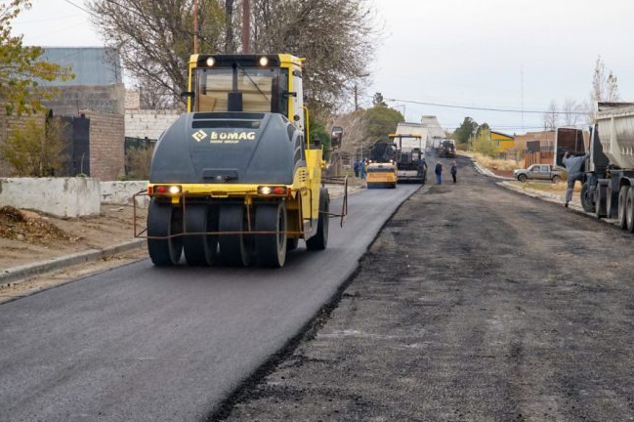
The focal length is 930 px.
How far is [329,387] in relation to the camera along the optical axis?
6487 millimetres

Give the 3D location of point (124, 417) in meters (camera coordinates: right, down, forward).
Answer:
(-1.18, 1.26, 5.72)

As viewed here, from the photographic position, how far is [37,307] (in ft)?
32.7

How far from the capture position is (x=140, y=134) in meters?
40.0

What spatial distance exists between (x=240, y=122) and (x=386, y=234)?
7.14 metres

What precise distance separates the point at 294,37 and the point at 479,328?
27093 mm

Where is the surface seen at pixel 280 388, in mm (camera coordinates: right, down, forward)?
(-250, 1226, 6461)

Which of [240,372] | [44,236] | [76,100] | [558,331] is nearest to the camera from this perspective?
[240,372]

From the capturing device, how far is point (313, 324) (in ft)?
29.4

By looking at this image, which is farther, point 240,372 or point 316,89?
point 316,89

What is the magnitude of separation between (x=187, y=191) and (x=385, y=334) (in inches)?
202

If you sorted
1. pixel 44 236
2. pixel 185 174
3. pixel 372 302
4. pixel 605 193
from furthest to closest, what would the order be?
1. pixel 605 193
2. pixel 44 236
3. pixel 185 174
4. pixel 372 302

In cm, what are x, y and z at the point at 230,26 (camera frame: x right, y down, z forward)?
(-322, -681, 3464)

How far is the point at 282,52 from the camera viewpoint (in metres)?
33.8

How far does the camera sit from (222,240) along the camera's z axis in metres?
13.0

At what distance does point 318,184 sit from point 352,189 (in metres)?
36.4

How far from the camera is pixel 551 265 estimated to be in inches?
559

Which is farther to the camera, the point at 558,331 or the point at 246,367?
the point at 558,331

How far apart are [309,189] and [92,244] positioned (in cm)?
397

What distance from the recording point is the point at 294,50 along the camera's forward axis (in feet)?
114

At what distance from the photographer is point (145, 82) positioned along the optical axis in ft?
120

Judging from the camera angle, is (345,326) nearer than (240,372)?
No

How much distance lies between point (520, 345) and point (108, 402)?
364 cm
